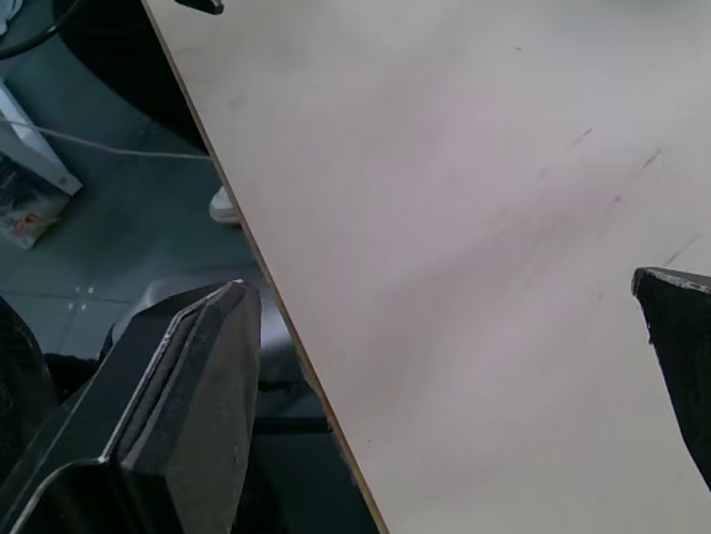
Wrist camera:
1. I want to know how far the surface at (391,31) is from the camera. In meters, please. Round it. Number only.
0.26
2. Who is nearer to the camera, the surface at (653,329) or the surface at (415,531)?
surface at (653,329)
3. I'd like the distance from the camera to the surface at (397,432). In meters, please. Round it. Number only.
0.18
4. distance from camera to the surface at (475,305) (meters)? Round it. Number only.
0.19
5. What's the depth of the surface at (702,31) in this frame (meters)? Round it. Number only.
0.20
